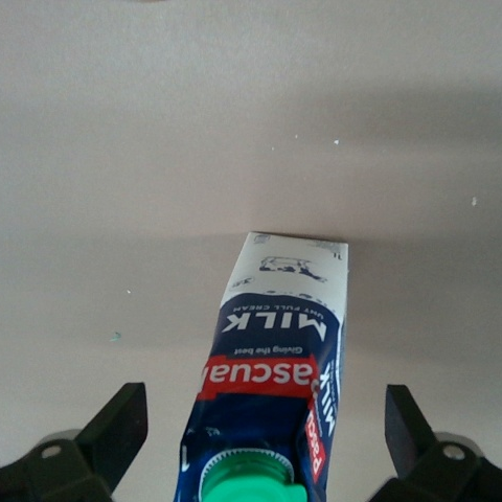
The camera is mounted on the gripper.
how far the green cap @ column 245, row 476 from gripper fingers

~37 millimeters.

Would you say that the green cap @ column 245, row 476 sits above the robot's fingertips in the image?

No.

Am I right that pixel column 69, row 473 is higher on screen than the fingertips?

No.

